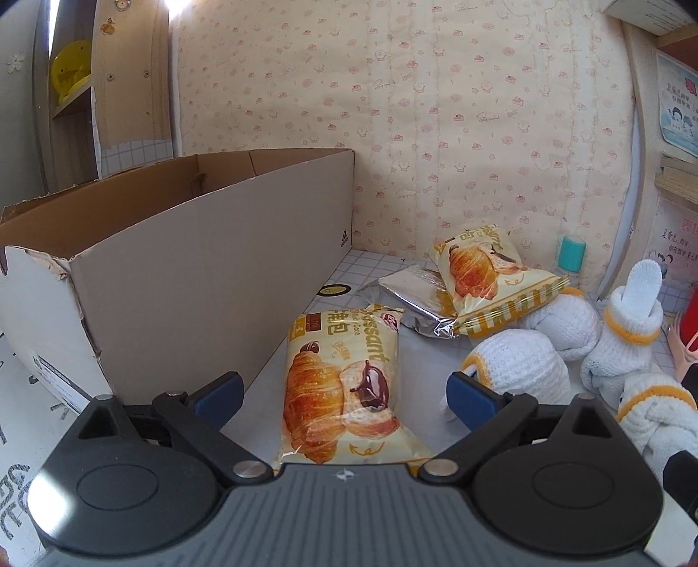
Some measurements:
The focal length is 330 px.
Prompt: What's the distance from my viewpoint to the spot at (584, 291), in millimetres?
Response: roughly 295 millimetres

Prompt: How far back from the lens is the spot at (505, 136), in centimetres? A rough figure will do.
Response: roughly 26 centimetres

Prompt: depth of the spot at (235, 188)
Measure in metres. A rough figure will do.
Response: roughly 0.15 metres

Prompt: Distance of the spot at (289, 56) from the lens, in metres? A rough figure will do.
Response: roughly 0.29 metres

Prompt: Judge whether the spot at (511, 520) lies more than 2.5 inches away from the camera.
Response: no

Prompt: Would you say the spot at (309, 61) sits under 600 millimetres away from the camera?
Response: yes

